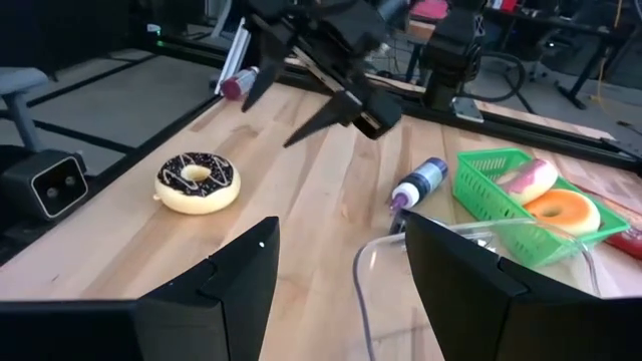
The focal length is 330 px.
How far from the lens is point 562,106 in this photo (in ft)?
10.73

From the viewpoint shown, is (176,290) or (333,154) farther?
(333,154)

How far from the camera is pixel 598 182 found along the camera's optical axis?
0.52 metres

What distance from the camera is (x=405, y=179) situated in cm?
38.4

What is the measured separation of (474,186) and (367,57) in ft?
0.66

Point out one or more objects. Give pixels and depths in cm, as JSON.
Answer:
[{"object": "small bottle", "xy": [416, 186], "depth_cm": 37.6}, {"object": "green basket", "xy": [486, 195], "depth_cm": 36.1}]

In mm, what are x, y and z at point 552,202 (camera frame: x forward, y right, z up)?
(349, 251, -27)

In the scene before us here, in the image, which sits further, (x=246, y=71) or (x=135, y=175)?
(x=246, y=71)

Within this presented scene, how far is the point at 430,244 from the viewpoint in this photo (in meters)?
0.09

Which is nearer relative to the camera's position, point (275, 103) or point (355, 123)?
point (355, 123)

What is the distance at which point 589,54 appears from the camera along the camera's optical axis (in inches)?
145.87

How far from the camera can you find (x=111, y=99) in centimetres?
216.1

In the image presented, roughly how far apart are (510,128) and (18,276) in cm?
69.8

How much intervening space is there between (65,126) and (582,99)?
4697 mm

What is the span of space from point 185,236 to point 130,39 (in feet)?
1.85

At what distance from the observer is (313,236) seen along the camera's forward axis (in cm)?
33.0

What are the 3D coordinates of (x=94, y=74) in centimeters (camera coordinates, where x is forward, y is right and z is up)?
(242.7, -168.6, 76.9)

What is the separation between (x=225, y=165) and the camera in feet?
1.15
